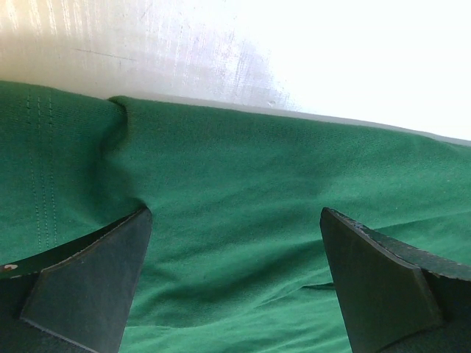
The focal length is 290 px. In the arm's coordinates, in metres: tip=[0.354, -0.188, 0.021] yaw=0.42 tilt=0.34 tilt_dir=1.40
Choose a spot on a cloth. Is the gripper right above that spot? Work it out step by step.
Cloth: at (243, 191)
Where the gripper would land: (228, 208)
Error right in the picture: about 0.008 m
Error up in the picture: about 0.011 m
Picture right, in the arm's axes = (cos(yaw), sin(yaw)) = (cos(0.42), sin(0.42)) = (0.913, 0.408)
Picture up, in the arm's axes = (-sin(yaw), cos(yaw)) = (-0.408, 0.913)
Move = error right * picture right + error up * picture up = 0.008 * (0.913, 0.408) + 0.011 * (-0.408, 0.913) = (0.003, 0.013) m
Goal = tip + move = (0.354, -0.188) + (0.003, 0.013) = (0.357, -0.175) m
Distance to move = sqrt(0.003^2 + 0.013^2) = 0.013 m
Lined up (within 0.02 m)? 0.013 < 0.02, so yes
